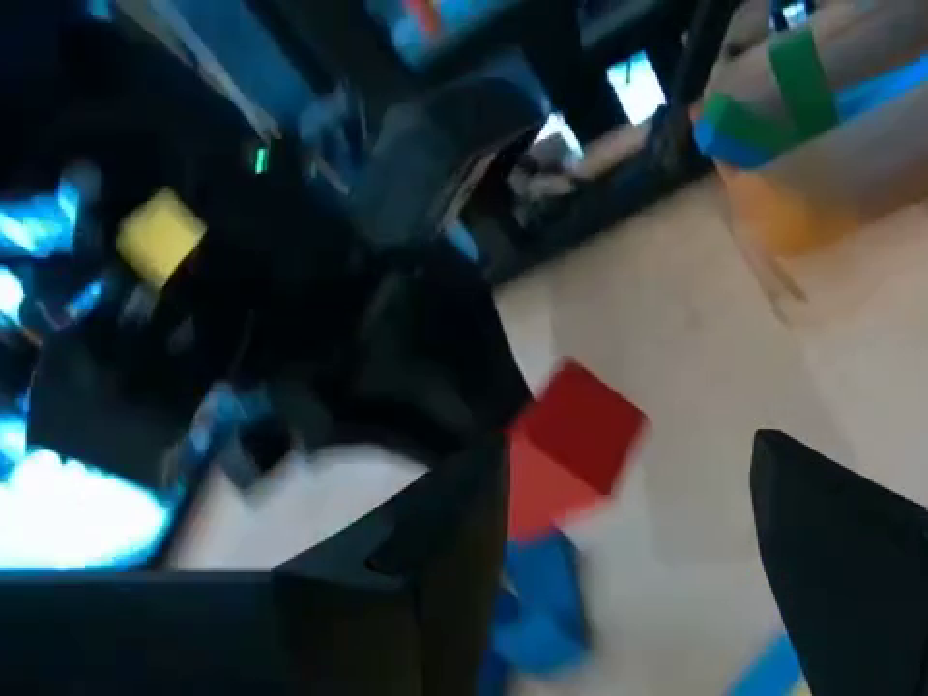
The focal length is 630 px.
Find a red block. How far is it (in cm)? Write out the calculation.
Location: (577, 428)
Edges: (513, 428), (606, 497)
Size in the image = sqrt((606 - 513)^2 + (497 - 428)^2) = 116 px
Real size: about 3.1 cm
Depth = focal length * real size / size in the image = 630 * 3.1 / 116 = 16.8 cm
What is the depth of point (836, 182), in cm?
33.7
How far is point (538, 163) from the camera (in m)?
0.592
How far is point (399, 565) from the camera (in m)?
0.061
